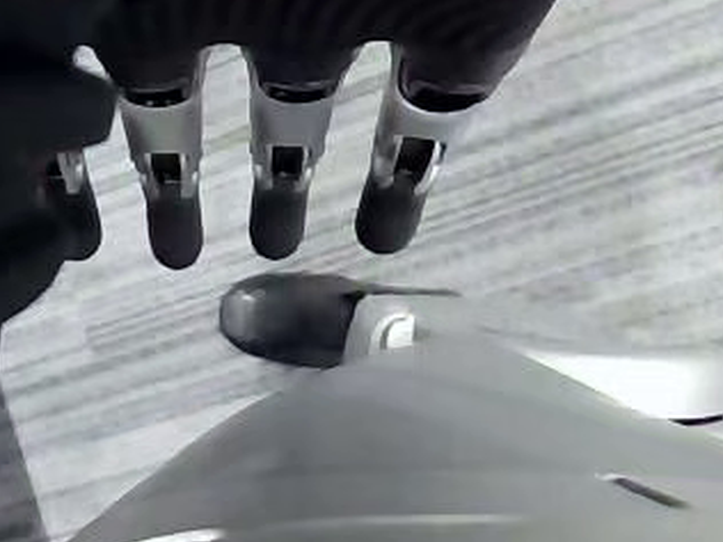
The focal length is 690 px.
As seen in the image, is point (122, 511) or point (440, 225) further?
point (440, 225)

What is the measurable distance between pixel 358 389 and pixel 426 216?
33.9 cm

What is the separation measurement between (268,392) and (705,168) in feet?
1.072

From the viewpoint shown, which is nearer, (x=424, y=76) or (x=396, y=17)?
(x=396, y=17)

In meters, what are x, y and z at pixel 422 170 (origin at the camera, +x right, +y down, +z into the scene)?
(0.011, -0.020, 0.147)

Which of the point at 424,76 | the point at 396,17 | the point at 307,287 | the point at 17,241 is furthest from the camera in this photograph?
the point at 307,287

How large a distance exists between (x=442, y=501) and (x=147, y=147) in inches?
3.48

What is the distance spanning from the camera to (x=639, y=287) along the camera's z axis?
491 mm

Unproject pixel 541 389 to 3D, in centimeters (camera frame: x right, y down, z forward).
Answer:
(4.8, 3.3, 19.5)

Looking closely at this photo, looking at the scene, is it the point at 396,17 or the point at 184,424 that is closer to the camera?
the point at 396,17

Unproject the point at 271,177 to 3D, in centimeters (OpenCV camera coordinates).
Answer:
(-2.1, -2.1, 15.9)

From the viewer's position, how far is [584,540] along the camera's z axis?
9.4 centimetres

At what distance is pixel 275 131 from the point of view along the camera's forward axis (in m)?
0.140

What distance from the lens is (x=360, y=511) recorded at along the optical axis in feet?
0.312

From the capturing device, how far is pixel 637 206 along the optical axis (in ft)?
1.622

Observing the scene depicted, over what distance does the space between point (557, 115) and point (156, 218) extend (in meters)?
0.393

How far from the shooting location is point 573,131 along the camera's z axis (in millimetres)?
500

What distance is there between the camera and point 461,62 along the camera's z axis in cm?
10.0

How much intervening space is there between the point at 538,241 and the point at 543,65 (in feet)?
0.382

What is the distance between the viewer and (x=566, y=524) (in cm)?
9.7

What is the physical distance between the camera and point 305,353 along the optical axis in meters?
0.487

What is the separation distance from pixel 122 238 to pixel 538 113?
0.314m

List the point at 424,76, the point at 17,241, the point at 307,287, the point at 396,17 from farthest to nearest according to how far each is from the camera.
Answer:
the point at 307,287 > the point at 424,76 > the point at 396,17 > the point at 17,241
